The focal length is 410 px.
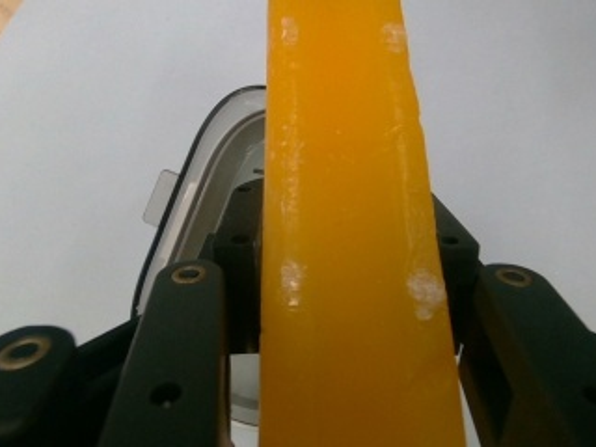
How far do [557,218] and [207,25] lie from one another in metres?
0.221

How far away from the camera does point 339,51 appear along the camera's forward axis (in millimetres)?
92

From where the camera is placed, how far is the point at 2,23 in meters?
0.257

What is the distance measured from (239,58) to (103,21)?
86 millimetres

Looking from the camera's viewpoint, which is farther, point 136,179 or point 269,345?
point 136,179

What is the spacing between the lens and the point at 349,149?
0.274ft

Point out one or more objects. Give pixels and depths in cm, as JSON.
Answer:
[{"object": "white container", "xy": [203, 177], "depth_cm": 17.3}, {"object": "orange slab", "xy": [349, 185], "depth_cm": 8.1}]

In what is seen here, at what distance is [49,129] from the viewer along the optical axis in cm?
22.0

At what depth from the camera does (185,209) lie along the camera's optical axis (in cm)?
16.4

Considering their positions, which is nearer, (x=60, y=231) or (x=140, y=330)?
(x=140, y=330)

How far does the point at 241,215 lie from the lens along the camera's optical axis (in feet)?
0.314

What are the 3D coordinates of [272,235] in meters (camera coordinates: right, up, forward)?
(-0.005, -0.002, 0.077)

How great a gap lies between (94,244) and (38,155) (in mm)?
61

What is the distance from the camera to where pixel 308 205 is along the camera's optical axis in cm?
7.9

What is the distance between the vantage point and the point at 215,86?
8.92 inches

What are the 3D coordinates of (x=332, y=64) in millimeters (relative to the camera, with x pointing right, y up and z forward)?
(8, 36, 91)

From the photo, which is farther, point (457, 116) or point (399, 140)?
point (457, 116)

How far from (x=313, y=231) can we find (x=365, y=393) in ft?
0.098
